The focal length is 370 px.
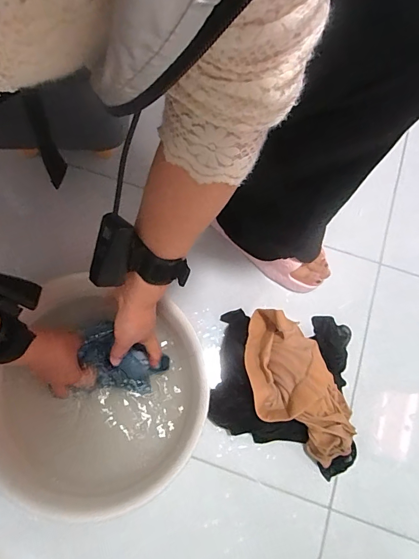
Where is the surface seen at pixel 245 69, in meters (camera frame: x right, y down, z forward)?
(0.021, -0.124, 0.225)

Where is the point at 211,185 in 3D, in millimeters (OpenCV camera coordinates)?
(1, -75, 299)

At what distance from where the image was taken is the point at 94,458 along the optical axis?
1.617 ft

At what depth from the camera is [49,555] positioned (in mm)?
498

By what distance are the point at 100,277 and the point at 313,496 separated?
1.505ft

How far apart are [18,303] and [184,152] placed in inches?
9.79

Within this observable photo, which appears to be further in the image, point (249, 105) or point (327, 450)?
point (327, 450)

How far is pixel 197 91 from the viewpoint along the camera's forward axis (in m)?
0.242

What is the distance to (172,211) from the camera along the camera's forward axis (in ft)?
1.068

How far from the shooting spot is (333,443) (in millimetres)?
522

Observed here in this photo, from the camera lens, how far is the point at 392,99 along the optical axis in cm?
31.5

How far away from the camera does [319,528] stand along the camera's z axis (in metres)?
0.547

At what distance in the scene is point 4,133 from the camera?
0.553 m

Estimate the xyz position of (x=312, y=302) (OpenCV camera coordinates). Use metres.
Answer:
(0.174, 0.039, 0.655)

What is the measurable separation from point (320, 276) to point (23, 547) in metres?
0.603

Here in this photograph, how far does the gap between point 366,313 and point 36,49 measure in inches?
24.08

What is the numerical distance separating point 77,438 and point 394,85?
0.542 meters

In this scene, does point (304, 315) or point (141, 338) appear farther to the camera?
point (304, 315)

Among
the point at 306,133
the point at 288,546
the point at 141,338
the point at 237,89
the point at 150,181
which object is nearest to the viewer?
the point at 237,89

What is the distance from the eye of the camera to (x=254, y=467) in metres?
0.568

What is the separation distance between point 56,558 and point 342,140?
0.634 meters

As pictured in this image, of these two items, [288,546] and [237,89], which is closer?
[237,89]

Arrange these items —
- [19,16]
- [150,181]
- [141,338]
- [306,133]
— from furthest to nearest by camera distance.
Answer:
[141,338] → [306,133] → [150,181] → [19,16]
